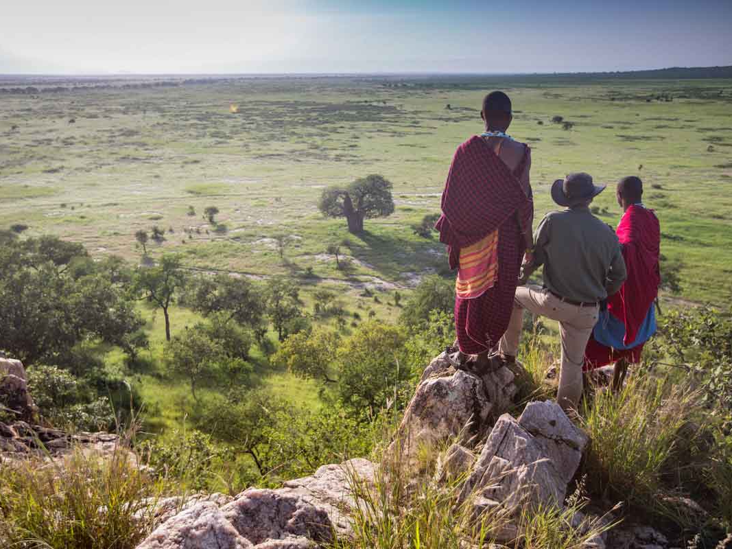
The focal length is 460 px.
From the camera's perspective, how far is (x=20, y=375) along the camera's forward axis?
33.9ft

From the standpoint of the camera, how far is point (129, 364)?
32026mm

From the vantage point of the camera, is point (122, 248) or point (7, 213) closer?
point (122, 248)

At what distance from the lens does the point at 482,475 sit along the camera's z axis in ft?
12.3

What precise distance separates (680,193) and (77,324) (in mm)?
87141

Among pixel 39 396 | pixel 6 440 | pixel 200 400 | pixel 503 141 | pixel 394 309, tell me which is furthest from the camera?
pixel 394 309

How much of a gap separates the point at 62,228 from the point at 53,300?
4727cm

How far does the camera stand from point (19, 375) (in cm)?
1027

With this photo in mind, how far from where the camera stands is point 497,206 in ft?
17.2

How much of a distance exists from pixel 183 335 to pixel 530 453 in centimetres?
3079

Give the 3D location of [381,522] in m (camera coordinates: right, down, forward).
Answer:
(0.10, 1.69, 3.15)

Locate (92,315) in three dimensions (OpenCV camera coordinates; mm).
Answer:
(-17582, 2628, 29269)

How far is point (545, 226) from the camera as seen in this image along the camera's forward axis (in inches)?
208

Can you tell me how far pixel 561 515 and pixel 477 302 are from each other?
2645 mm

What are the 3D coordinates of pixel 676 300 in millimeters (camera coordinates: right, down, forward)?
(29623, 2526, 44767)

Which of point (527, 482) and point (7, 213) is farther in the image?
point (7, 213)

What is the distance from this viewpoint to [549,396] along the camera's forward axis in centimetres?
586

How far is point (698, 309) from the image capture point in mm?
8749

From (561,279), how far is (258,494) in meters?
3.87

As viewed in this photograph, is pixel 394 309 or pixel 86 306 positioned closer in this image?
pixel 86 306

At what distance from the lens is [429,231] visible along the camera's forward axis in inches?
2627

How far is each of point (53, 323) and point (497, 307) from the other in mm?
27362

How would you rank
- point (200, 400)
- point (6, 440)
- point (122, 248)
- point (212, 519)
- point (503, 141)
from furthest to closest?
point (122, 248) > point (200, 400) > point (6, 440) > point (503, 141) > point (212, 519)
